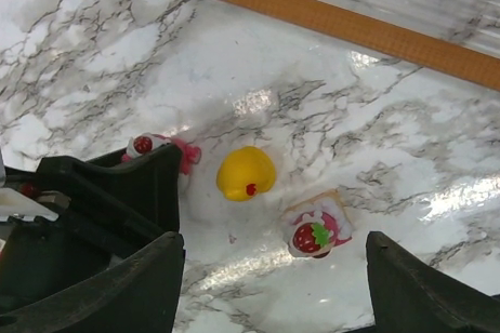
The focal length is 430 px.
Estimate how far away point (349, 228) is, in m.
0.33
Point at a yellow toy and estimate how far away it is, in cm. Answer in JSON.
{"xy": [248, 170], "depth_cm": 30.9}
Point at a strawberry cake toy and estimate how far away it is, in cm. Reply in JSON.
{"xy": [317, 226], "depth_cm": 29.2}
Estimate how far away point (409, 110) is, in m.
0.33
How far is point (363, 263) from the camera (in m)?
0.36
